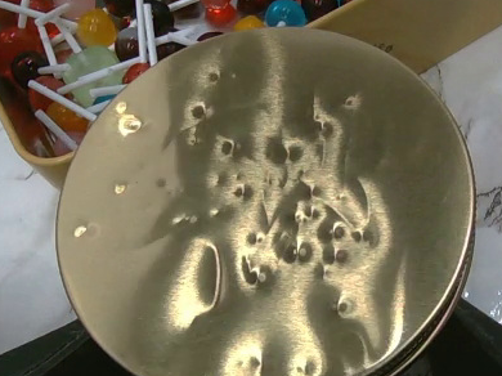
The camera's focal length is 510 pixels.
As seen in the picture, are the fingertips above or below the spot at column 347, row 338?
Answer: above
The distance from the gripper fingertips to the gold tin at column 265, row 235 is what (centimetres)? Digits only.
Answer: 5.9
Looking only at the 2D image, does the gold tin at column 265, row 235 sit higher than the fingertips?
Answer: yes
